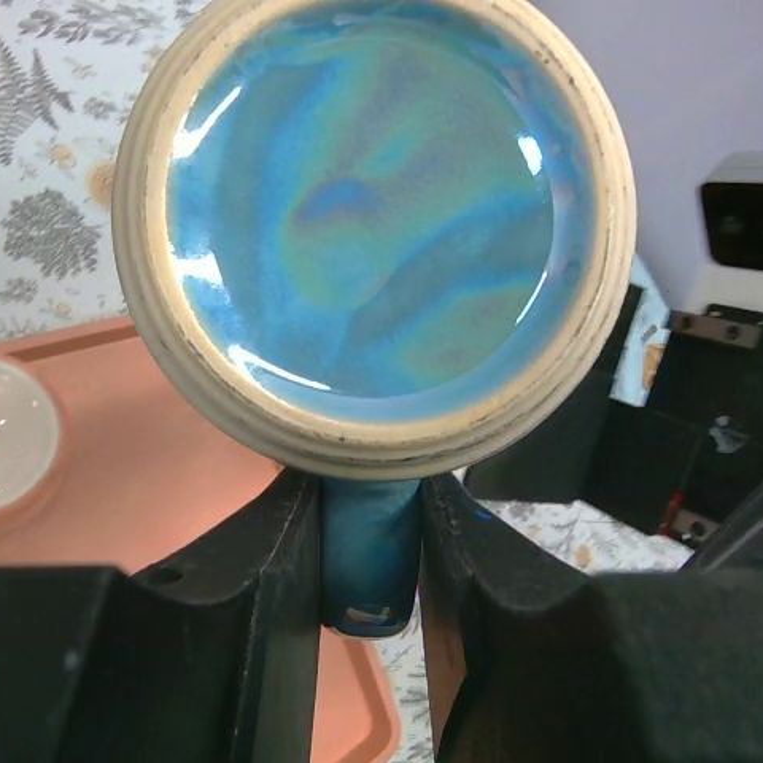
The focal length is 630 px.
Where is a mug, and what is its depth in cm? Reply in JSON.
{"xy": [374, 223], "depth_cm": 10.1}
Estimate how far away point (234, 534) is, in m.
0.09
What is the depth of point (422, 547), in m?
0.12
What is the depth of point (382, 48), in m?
0.10
